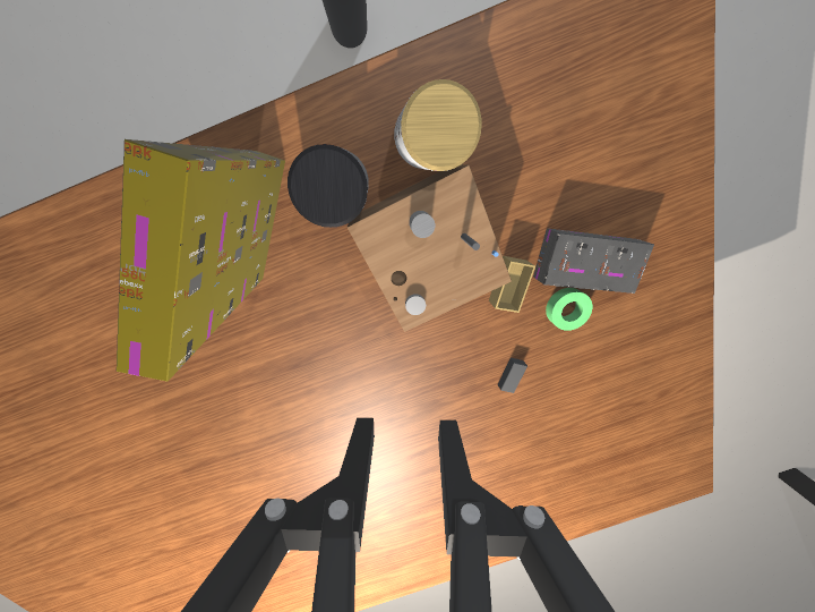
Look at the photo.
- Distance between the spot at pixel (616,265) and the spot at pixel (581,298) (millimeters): 62 mm
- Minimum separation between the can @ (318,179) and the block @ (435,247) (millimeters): 7 mm
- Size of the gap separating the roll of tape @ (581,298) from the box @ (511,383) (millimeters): 75 mm
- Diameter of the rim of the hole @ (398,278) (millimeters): 19 mm
